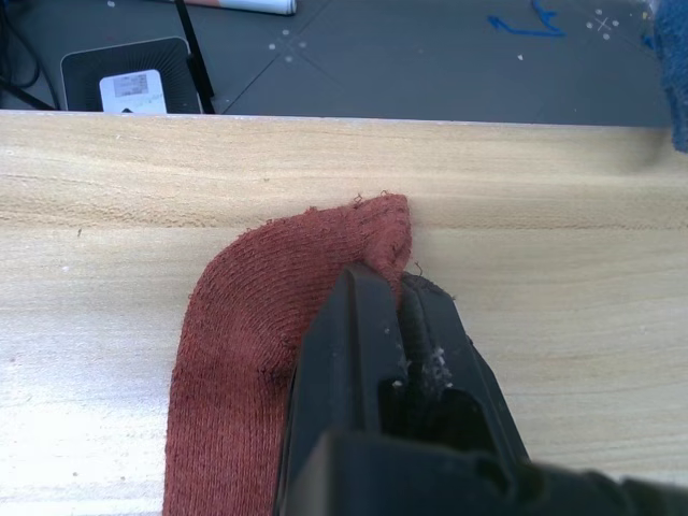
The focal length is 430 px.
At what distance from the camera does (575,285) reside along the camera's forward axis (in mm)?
118

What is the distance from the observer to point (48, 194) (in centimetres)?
10.9

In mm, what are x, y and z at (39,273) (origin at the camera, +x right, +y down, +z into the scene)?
(-75, 4, 103)

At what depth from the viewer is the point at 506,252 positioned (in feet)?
0.394

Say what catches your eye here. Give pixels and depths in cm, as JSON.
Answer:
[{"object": "red sock", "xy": [270, 323], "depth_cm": 9.9}]

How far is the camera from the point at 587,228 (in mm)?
122

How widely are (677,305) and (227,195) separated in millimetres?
126

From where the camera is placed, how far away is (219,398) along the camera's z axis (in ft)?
0.305

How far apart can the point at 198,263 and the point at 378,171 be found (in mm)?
56

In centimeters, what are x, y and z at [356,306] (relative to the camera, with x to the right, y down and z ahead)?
(0.2, 0.8, 7.1)

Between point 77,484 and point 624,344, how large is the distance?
14.2cm

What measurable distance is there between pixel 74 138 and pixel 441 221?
104mm

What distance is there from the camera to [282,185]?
0.112 metres

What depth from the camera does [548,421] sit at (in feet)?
0.358

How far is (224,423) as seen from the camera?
9.1 cm
